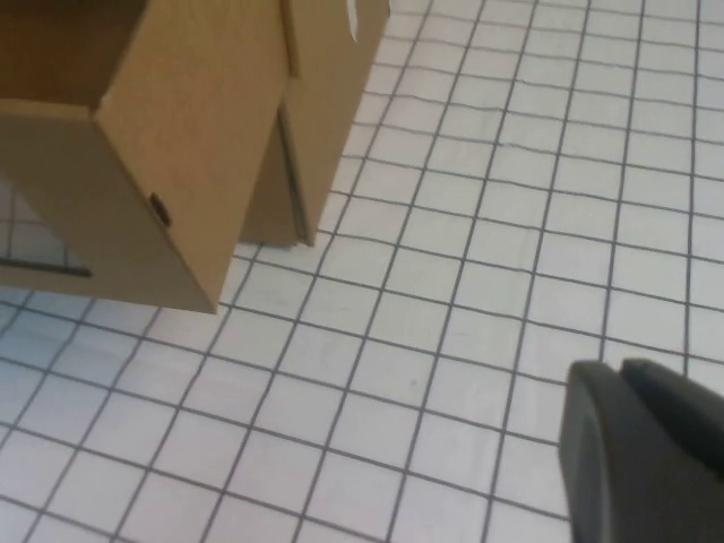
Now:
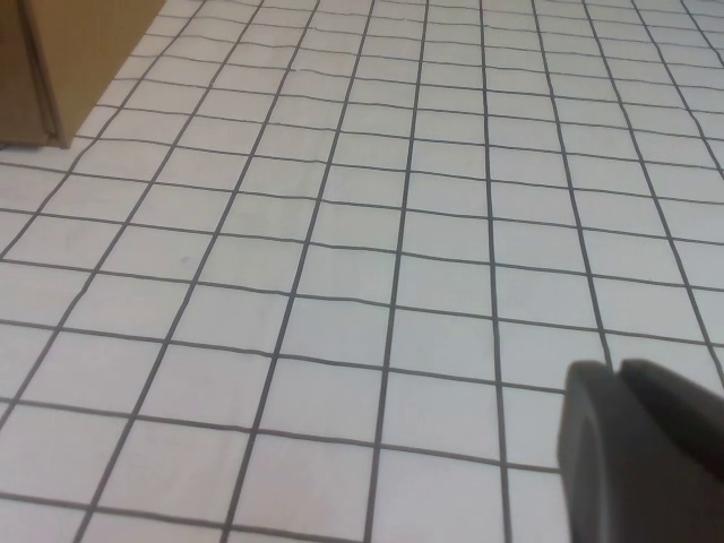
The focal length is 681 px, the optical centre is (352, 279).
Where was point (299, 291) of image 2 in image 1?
[508, 428]
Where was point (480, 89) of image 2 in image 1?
[687, 174]
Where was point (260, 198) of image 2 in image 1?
[472, 314]
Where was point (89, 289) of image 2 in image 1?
[343, 409]
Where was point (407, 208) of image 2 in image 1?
[607, 336]
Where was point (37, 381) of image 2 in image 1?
[316, 499]
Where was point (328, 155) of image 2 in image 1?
[533, 262]
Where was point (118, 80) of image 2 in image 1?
[345, 158]
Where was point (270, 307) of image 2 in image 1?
[484, 445]
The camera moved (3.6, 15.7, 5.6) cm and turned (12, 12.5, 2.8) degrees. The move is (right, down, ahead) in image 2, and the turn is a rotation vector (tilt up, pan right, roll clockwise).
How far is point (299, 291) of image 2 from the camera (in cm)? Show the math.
In image 1: (508, 428)
Lens distortion: small
Corrected for the turn = (508, 428) rotated by (-12, -12.5, -2.8) degrees = (373, 576)
Disparity in y = 576 - 291 = 285 px
Pixels from centre = 576 - 279 = 297 px
Depth = (focal length * move down - pixels from centre * move ahead) / disparity = (681 * 15.7 - 297 * 5.6) / 285 = (10691.7 - 1663.2) / 285 = 9028.5 / 285 = 31.7 cm
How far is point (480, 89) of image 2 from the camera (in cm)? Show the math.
In image 1: (687, 174)
Lens distortion: small
Corrected for the turn = (687, 174) rotated by (-12, -12.5, -2.8) degrees = (513, 309)
Disparity in y = 309 - 89 = 220 px
Pixels from centre = 309 - 279 = 30 px
Depth = (focal length * move down - pixels from centre * move ahead) / disparity = (681 * 15.7 - 30 * 5.6) / 220 = (10691.7 - 168) / 220 = 10523.7 / 220 = 47.8 cm
